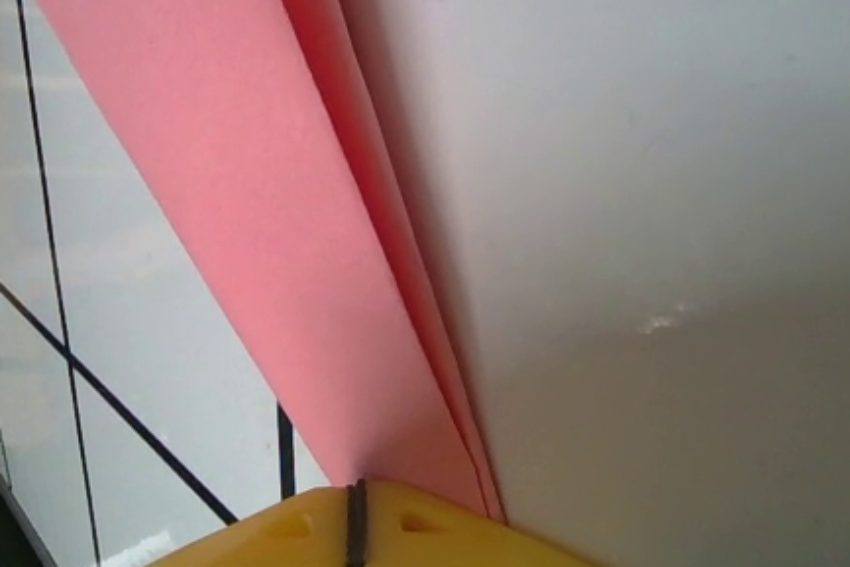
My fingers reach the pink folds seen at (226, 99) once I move 1.6 cm left, 4.7 cm up and 2.1 cm forward.
